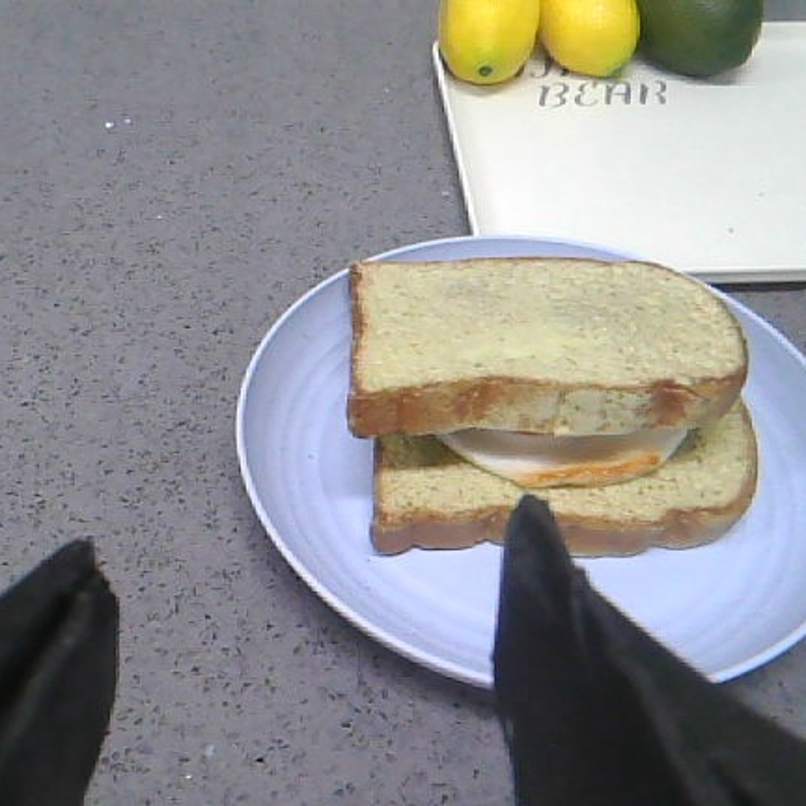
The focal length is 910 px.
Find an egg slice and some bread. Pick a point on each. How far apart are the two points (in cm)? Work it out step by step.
Egg slice: at (536, 461), depth ≈ 32.8 cm
Bread: at (560, 346), depth ≈ 32.5 cm
Difference across the image ≈ 4.2 cm
Depth difference = 32.8 - 32.5 = 0.3 cm
Total distance = sqrt(difference across the image^2 + depth difference^2) = sqrt(4.2^2 + 0.3^2) = 4.2 cm
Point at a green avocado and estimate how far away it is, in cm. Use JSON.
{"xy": [702, 38], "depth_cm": 55.2}
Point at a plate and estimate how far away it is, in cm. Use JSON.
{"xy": [730, 601], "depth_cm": 31.7}
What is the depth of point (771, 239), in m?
0.464
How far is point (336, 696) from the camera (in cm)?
30.1
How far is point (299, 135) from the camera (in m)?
0.546
